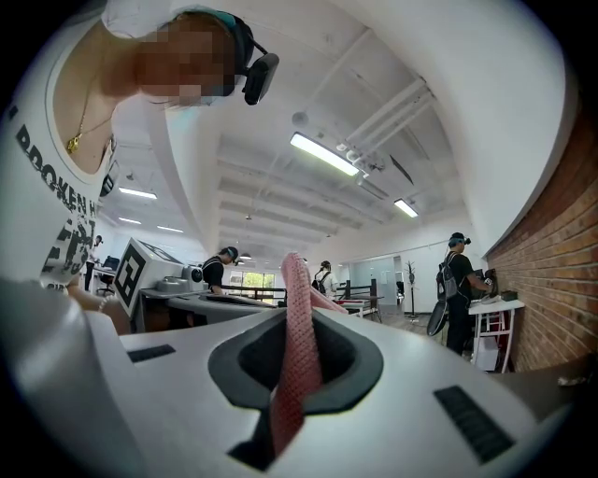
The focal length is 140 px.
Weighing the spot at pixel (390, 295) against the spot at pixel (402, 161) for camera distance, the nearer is the spot at pixel (402, 161).
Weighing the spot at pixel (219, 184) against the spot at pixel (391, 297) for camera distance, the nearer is the spot at pixel (219, 184).
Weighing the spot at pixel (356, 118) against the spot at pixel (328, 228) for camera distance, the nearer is the spot at pixel (356, 118).
